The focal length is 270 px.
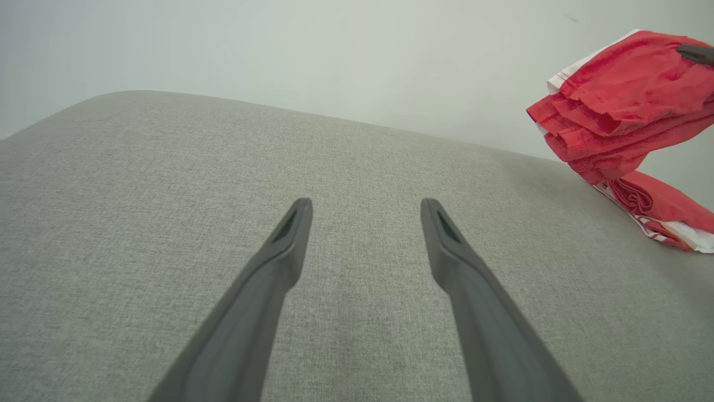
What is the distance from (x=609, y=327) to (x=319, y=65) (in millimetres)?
507

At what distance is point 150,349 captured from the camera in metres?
0.12

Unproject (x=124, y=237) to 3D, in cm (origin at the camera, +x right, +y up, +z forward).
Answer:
(-14.8, -2.9, 16.5)

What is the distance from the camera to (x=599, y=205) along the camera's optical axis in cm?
33.7

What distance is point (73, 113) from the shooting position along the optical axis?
0.850 feet

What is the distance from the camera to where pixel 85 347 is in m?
0.12

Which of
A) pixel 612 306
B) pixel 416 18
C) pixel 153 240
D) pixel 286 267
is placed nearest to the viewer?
pixel 286 267

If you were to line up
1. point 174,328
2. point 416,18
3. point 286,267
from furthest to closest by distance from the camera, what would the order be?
point 416,18 → point 174,328 → point 286,267

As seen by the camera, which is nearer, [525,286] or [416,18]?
[525,286]

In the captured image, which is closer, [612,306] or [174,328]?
[174,328]

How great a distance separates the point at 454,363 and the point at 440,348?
0.01m

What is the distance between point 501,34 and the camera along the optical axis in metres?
0.47

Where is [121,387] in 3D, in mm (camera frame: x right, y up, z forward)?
(-106, -88, 113)

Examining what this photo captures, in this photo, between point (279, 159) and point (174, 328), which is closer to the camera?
point (174, 328)

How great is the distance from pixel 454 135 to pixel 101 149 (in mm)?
565

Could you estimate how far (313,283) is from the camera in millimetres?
172

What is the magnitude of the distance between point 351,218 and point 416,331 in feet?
0.31

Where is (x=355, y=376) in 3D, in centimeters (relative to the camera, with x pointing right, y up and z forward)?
(-0.1, -9.9, 14.1)

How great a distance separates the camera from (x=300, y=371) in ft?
0.45

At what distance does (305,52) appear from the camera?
1.543ft

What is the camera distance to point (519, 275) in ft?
0.71

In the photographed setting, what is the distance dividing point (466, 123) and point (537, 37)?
18.9 centimetres

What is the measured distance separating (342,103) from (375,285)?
1.375 feet
